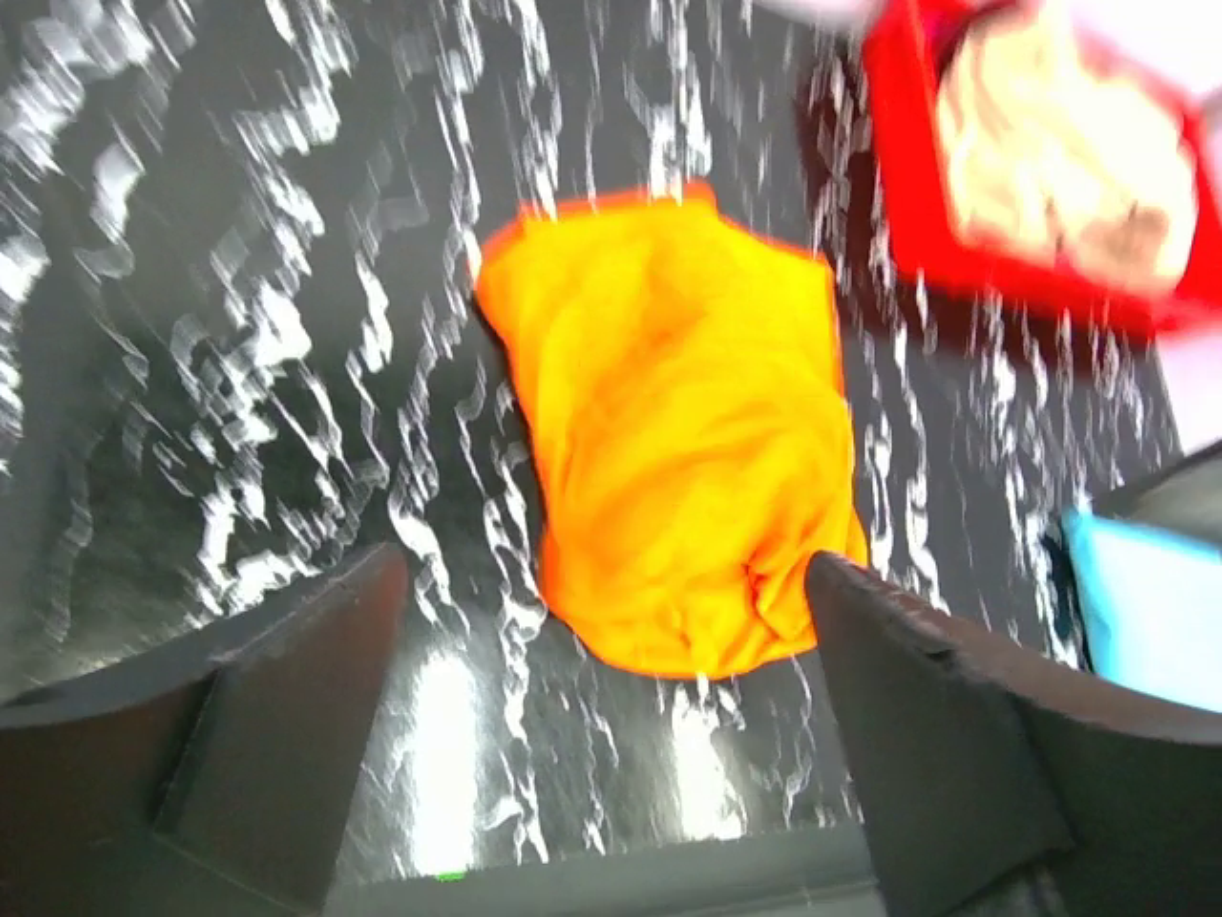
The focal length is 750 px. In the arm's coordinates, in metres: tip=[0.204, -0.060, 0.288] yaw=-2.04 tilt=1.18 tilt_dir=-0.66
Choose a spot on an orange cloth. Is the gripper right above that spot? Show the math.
Orange cloth: pixel (673, 342)
Where the gripper would land: (386, 632)
Offset right in the picture ≈ 0.149 m
Offset up in the picture ≈ 0.177 m
Picture right, in the arm's axes = (cos(yaw), sin(yaw)) = (cos(-2.04), sin(-2.04)) = (-0.452, -0.892)
Picture up, in the arm's axes = (-sin(yaw), cos(yaw)) = (0.892, -0.452)
Move = offset right * picture right + offset up * picture up = 0.149 * (-0.452, -0.892) + 0.177 * (0.892, -0.452) = (0.091, -0.213) m
New position = tip + move = (0.204, -0.060) + (0.091, -0.213) = (0.295, -0.273) m
Distance to move = sqrt(0.091^2 + (-0.213)^2) = 0.232 m
Lined up (within 0.02 m)? 0.232 >= 0.02, so no
